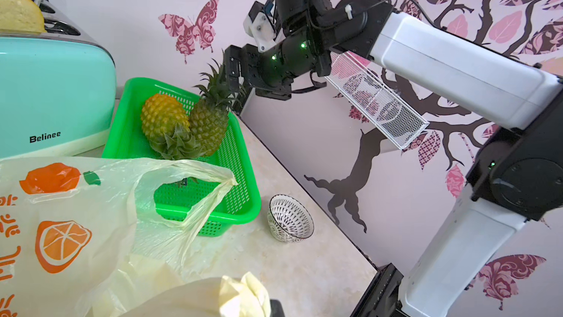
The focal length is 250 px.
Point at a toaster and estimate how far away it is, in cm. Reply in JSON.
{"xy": [0, 95], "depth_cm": 31.4}
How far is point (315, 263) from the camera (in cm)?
57.9
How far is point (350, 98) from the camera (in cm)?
73.0
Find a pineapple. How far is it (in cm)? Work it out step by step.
Location: (164, 118)
Edges: (147, 138), (189, 120)
Size in the image = √((189 - 147)² + (138 - 120)²) = 46 px
True size ≈ 9.5 cm
Depth = focal length × true size / size in the image = 250 × 9.5 / 46 = 51.6 cm
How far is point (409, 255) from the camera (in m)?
0.696
